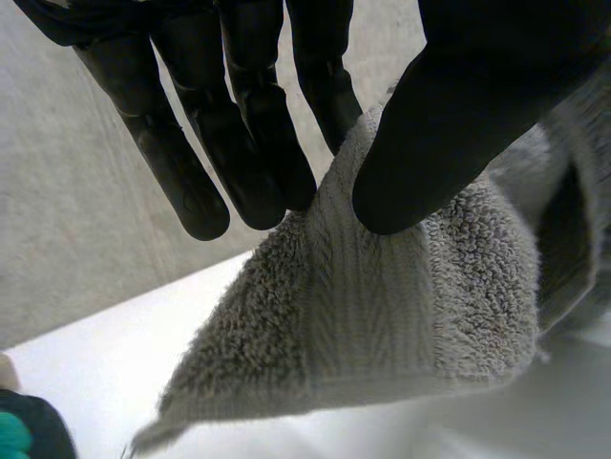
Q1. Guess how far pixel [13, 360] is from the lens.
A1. It's 0.495 metres away.

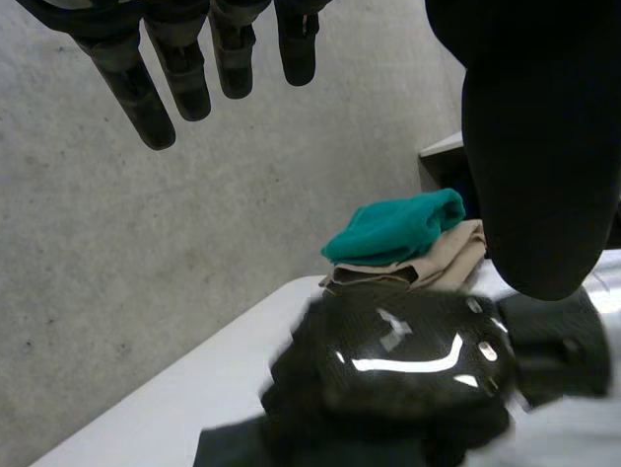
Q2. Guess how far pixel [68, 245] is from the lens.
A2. It's 0.600 metres away.

